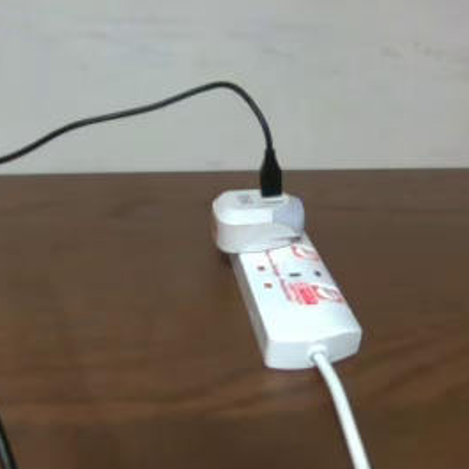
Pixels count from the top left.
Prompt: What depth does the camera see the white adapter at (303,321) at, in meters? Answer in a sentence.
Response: The white adapter at (303,321) is at a depth of 0.353 m.

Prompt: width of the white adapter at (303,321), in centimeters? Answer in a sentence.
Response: A gripper closing on the white adapter at (303,321) needs an opening of about 6.2 cm.

